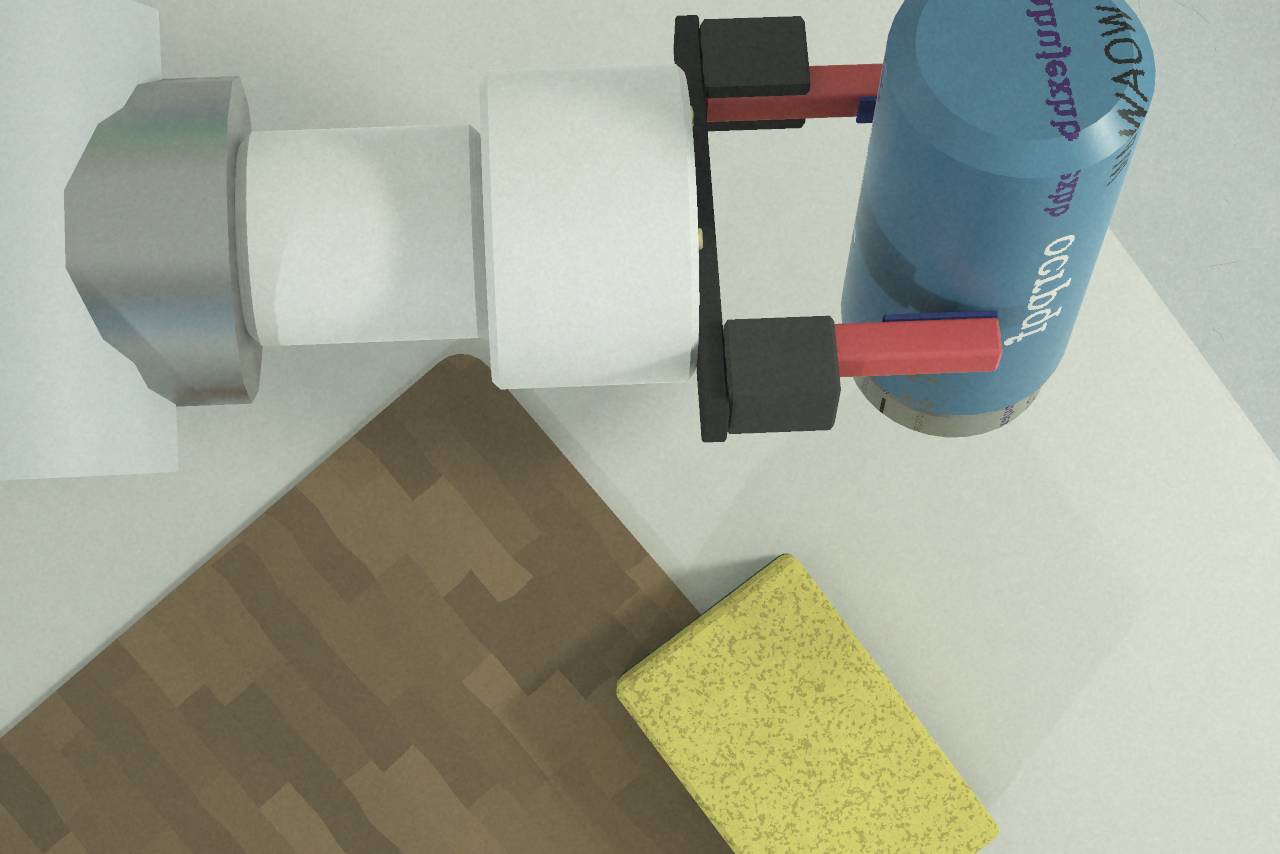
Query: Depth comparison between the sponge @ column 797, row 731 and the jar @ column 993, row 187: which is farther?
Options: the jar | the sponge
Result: the sponge
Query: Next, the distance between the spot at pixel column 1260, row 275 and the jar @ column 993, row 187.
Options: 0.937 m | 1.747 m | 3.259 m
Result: 0.937 m
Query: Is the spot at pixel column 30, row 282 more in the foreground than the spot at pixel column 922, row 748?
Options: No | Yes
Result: Yes
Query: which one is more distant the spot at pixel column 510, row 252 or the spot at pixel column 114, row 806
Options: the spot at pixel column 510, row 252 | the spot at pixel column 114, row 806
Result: the spot at pixel column 114, row 806
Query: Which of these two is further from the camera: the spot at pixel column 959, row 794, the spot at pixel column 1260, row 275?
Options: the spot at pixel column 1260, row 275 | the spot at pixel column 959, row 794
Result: the spot at pixel column 1260, row 275
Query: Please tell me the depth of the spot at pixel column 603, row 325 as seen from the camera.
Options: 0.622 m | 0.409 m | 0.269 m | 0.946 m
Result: 0.622 m
